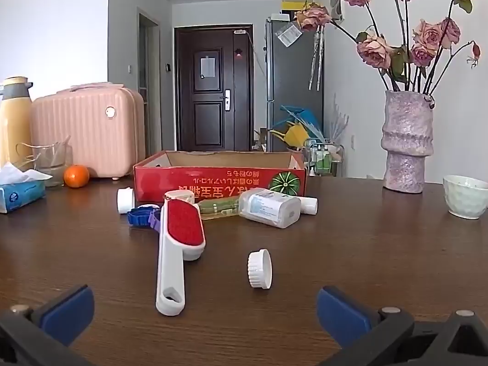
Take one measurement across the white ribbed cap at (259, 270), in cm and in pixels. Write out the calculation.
Real span ≈ 3.9 cm
Endpoints: (259, 250), (259, 287)
Span in pixels = 287 - 250 = 37 px
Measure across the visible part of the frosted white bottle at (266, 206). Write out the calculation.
Real span ≈ 10.3 cm
Endpoints: (239, 199), (300, 215)
Span in pixels = sqrt((300 - 239)^2 + (215 - 199)^2) = 63 px
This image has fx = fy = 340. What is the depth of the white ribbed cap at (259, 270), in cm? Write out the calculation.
Depth = focal length * real span / span in pixels = 340 * 3.9 / 37 = 35.8 cm
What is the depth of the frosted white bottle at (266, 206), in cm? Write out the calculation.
Depth = focal length * real span / span in pixels = 340 * 10.3 / 63 = 55.6 cm
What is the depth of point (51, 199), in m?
0.716
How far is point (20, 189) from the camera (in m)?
0.645
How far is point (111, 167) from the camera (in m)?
0.856
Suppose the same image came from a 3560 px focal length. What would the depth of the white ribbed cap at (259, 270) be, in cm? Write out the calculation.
Depth = focal length * real span / span in pixels = 3560 * 3.9 / 37 = 375.2 cm
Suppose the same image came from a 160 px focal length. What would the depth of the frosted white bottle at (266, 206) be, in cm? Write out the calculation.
Depth = focal length * real span / span in pixels = 160 * 10.3 / 63 = 26.2 cm
